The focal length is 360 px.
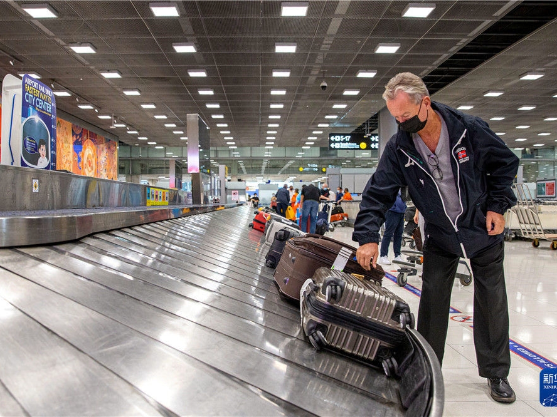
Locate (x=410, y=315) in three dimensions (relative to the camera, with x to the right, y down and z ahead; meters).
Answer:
(0.48, 0.39, 1.33)

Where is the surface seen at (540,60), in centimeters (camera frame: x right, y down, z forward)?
(637, -361, 891)

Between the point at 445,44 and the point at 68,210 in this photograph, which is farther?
the point at 445,44

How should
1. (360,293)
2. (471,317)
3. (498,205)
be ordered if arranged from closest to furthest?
(360,293), (498,205), (471,317)

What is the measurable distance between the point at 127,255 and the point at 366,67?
8986mm

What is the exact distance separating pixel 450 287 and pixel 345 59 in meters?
8.01

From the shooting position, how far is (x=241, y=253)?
321 cm

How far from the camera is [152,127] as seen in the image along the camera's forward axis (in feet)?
55.0

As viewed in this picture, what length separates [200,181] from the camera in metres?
8.35

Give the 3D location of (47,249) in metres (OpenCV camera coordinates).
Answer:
(-0.95, 0.17, 1.48)

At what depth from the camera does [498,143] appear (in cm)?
172

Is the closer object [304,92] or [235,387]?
[235,387]

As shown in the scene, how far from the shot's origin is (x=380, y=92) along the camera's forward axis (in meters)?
11.3

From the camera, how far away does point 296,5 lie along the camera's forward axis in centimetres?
633

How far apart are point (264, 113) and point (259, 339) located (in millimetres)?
13609

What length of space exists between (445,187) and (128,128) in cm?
1756

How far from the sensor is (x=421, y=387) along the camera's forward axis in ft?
3.51

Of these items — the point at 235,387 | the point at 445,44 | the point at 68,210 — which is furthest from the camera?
the point at 445,44

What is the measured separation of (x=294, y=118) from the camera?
49.2 ft

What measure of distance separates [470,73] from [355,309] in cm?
1076

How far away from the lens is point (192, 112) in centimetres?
1369

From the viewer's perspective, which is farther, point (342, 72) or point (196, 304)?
point (342, 72)

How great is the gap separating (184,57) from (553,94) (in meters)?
11.5
